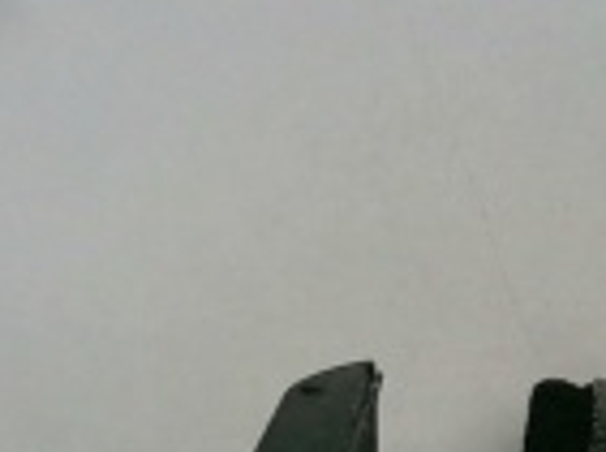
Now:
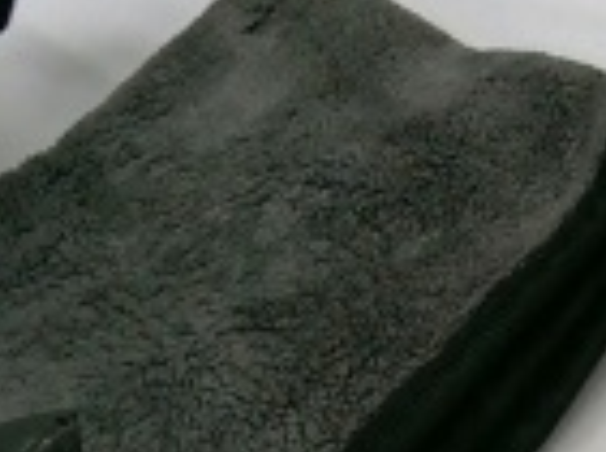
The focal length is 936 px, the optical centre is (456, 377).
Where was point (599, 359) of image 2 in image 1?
out of view
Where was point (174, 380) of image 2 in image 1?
moved
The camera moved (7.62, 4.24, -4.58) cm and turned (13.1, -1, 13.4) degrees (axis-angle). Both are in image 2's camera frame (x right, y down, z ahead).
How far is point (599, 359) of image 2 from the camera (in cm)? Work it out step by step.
In image 1: out of view, so can't triangulate
Depth by eye: about 17.2 cm
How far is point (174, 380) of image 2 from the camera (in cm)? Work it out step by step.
In image 1: it moved, so can't triangulate
Depth by eye: about 17.1 cm
